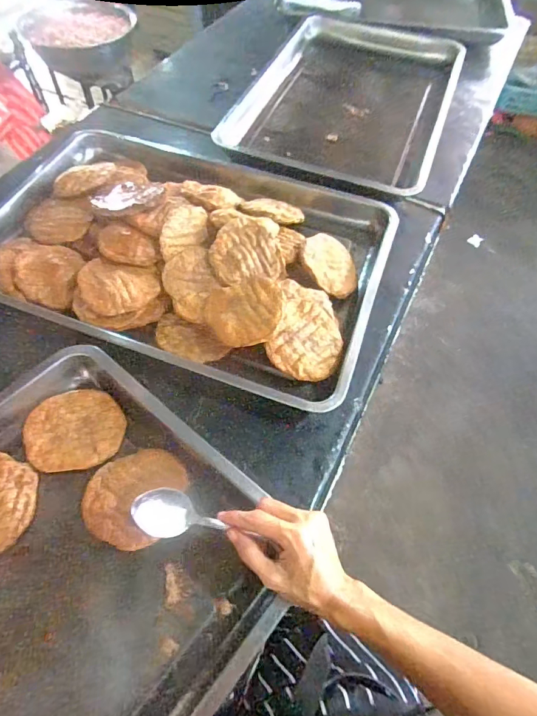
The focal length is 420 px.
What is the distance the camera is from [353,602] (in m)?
0.375

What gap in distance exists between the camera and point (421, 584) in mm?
1222

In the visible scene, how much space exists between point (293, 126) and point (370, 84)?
262mm

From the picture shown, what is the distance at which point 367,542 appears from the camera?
1273 millimetres

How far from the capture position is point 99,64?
207.8 centimetres

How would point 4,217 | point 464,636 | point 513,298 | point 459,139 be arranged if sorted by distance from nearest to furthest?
point 4,217 → point 459,139 → point 464,636 → point 513,298

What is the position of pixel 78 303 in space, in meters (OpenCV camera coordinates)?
(-0.253, -0.072, 0.559)

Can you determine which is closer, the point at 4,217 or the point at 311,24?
the point at 4,217

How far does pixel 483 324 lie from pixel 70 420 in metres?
1.676

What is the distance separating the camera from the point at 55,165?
72.5 cm

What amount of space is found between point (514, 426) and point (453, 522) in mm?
481

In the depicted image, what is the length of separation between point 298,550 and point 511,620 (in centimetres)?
117.5

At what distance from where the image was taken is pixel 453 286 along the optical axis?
192.2 centimetres

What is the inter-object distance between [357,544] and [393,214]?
99.2cm

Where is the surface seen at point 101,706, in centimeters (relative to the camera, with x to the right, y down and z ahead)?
(-15.2, 31.6, 38.3)

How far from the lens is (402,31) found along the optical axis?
1012 millimetres

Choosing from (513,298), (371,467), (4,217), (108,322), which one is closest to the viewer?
(108,322)

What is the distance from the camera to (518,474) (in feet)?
4.990

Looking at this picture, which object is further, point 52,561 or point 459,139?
point 459,139

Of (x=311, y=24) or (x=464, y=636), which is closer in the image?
(x=311, y=24)

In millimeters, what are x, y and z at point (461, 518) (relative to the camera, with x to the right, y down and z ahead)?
(629, 521, 1370)

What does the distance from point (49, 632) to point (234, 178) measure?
716mm

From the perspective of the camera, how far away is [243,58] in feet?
3.216
